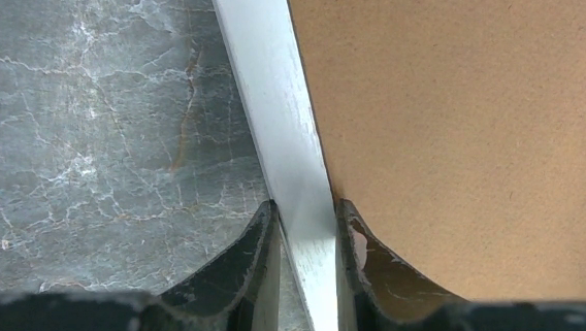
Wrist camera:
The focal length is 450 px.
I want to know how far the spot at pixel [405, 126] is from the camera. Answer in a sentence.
In this image, the depth of the spot at pixel [405, 126] is roughly 151 millimeters.
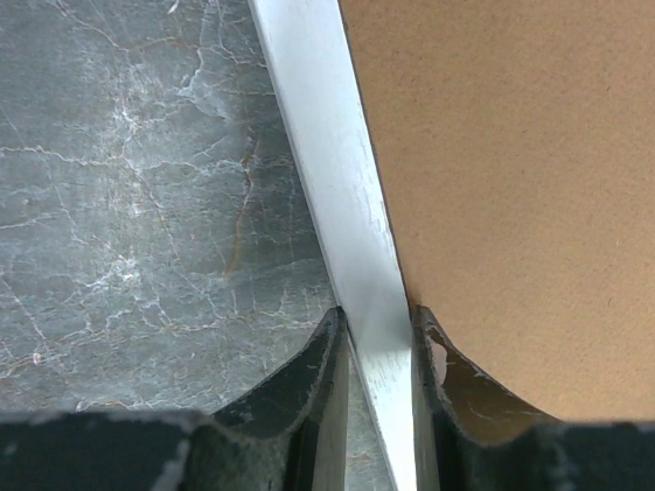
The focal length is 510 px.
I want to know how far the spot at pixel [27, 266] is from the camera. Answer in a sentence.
In this image, the depth of the spot at pixel [27, 266] is roughly 147 millimeters.
